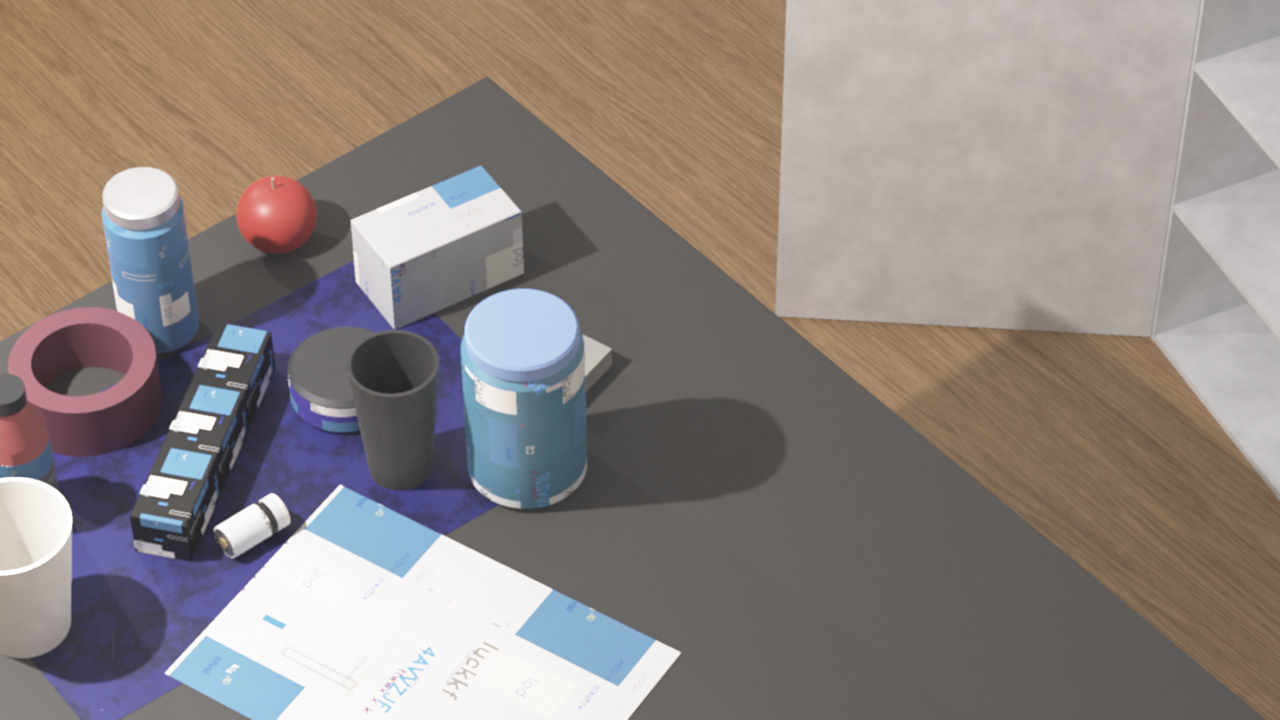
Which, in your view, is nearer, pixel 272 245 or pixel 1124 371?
pixel 272 245

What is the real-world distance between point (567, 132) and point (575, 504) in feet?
4.742

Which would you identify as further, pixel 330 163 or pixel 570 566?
pixel 330 163

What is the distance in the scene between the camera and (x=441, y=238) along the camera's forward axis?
2.657 m

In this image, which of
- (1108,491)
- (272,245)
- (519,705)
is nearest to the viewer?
(519,705)

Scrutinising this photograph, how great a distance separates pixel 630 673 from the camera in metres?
2.451

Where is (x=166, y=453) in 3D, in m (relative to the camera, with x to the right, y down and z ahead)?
(-0.346, 0.068, 2.543)

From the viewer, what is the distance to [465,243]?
266.6cm

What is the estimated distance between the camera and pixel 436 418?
2621mm

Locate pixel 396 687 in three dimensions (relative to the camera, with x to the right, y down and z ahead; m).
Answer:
(-0.171, 0.230, 2.443)

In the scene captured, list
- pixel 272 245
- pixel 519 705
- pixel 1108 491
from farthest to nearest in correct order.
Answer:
pixel 1108 491, pixel 272 245, pixel 519 705

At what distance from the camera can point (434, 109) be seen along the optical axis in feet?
9.385

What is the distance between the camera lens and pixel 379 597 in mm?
2499

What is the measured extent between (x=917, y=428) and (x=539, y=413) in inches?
47.97

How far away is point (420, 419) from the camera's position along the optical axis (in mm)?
2514

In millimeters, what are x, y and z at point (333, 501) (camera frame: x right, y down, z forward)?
(-226, 104, 2563)

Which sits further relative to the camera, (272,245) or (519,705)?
(272,245)

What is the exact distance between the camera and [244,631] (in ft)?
8.130

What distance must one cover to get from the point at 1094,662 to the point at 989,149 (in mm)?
1177

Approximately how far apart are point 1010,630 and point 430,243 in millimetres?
538

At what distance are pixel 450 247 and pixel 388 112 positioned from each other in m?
1.347

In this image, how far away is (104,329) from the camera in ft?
8.616

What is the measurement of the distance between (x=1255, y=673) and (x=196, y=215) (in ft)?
4.182
